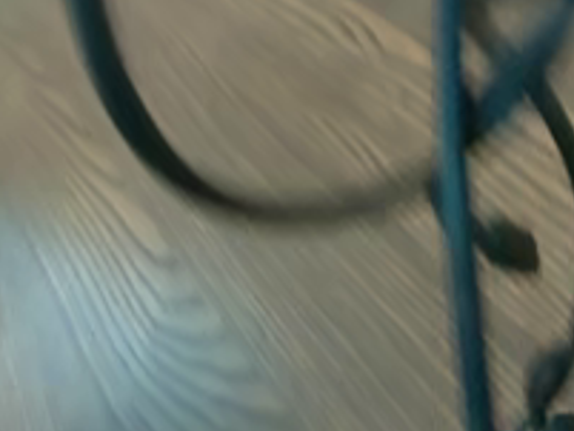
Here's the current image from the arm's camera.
Operator: Depth estimate for the point at column 389, row 423, please.
Robot: about 35.3 centimetres
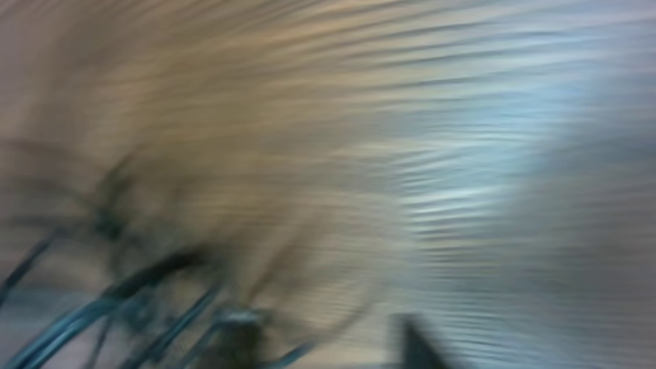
Operator: Depth estimate for the point at column 437, row 110, please.
Robot: about 17.0 centimetres
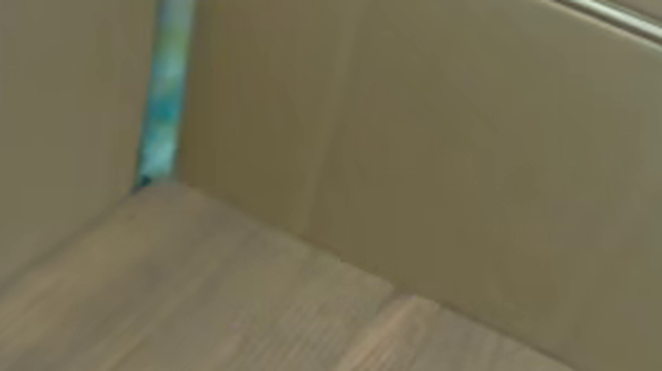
Operator: Depth estimate for the point at column 244, row 88, please.
Robot: about 104.5 centimetres
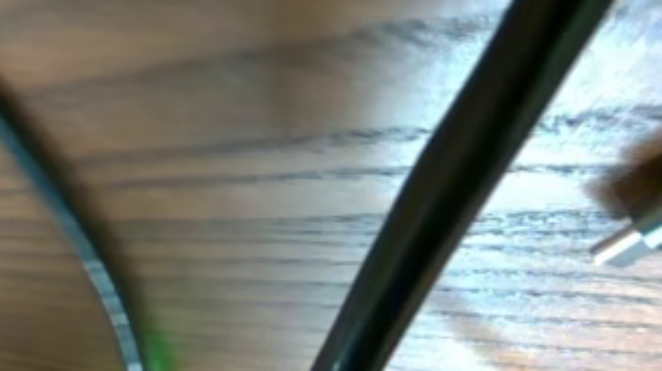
Operator: Depth estimate for the point at column 236, row 210, please.
Robot: about 11.8 centimetres
